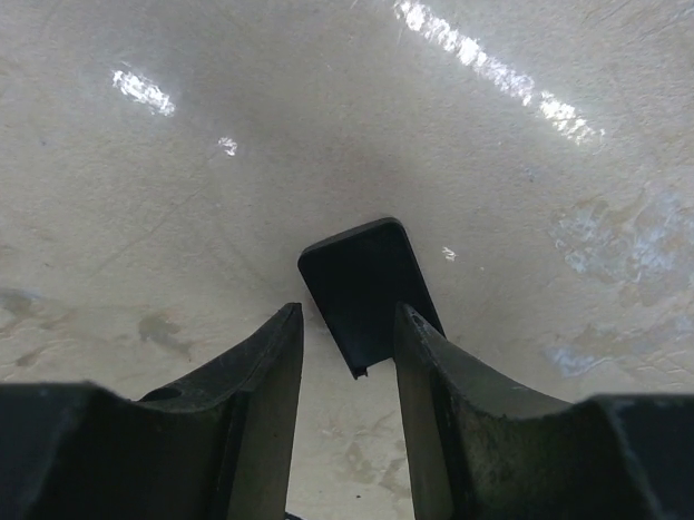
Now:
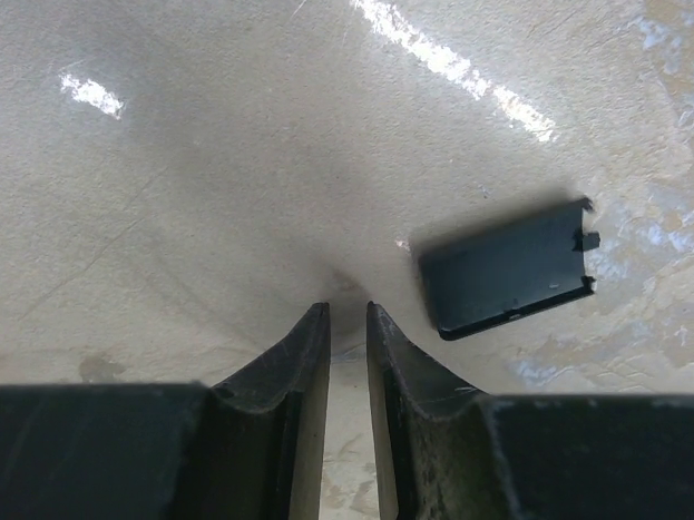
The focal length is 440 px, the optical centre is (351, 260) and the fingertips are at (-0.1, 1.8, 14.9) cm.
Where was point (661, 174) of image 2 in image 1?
out of view
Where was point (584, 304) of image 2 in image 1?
[626, 294]
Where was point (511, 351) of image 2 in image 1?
[549, 337]
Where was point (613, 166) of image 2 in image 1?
[663, 154]
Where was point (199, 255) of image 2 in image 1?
[255, 224]
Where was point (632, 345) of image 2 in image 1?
[674, 340]
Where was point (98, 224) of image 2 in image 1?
[166, 190]
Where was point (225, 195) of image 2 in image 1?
[283, 168]
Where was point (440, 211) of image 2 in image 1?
[486, 192]
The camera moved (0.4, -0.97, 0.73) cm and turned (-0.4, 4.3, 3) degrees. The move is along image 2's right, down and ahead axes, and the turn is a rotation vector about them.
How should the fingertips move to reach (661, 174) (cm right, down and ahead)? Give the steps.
In image 1: out of view, so can't triangulate
Depth by eye ≈ 14.1 cm
Right of the camera ≈ 10.1 cm
Down from the camera ≈ -2.8 cm
From the fingertips = (right, down, depth) − fingertips = (10.1, -2.8, 14.1) − (-0.1, 1.8, 14.9) = (10.2, -4.6, -0.8) cm
If I closed now, would that point be between the fingertips? no
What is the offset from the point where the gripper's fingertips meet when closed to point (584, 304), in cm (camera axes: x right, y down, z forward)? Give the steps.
In image 1: (626, 294)
Lens distortion: small
Without the rotation = (626, 294) rotated by (0.4, -4.3, -3) degrees = (583, 277)
Disparity in y = 277 − 304 = -27 px
Pixels from centre = 277 − 260 = 17 px
Depth = (focal length × move down − pixels from centre × move ahead) / disparity = (440 × (-0.97) − 17 × 0.73) / (-27) = (-426.8 − 12.41) / (-27) = -439.21 / (-27) = 16.3 cm
Right of the camera = (x − centre x) × depth / focal length = (584 − 351) × 16.3 / 440 = 8.6 cm
Down from the camera = (y − centre y) × depth / focal length = (304 − 260) × 16.3 / 440 = 1.6 cm
From the fingertips = (right, down, depth) − fingertips = (8.6, 1.6, 16.3) − (-0.1, 1.8, 14.9) = (8.7, -0.2, 1.4) cm
If I closed now, would that point be between the fingertips? no
